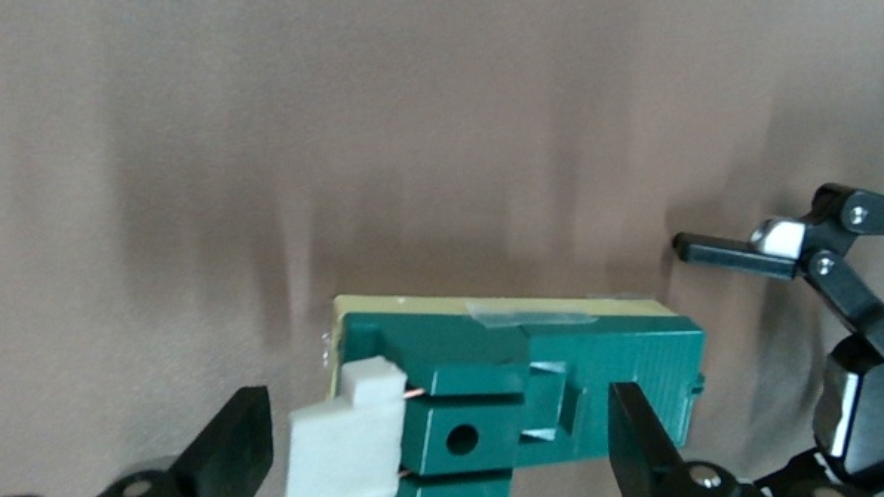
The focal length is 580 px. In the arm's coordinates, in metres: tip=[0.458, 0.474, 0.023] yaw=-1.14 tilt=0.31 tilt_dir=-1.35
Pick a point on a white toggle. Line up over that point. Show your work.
White toggle: pixel (346, 457)
Where the gripper would land: (440, 393)
Error right in the picture ≈ -0.028 m
Error up in the picture ≈ 0.001 m
Picture right, in the arm's axes = (cos(yaw), sin(yaw)) = (cos(-1.14), sin(-1.14)) = (0.418, -0.909)
Picture up, in the arm's axes = (-sin(yaw), cos(yaw)) = (0.909, 0.418)
Move = error right · picture right + error up · picture up = -0.028 · (0.418, -0.909) + 0.001 · (0.909, 0.418) = (-0.011, 0.026) m
New position = tip + move = (0.458, 0.474) + (-0.011, 0.026) = (0.447, 0.500) m
Length of the move = √((-0.011)² + 0.026²) = 0.028 m
Lined up before the move (within 0.02 m)? 0.028 ≥ 0.02, so no
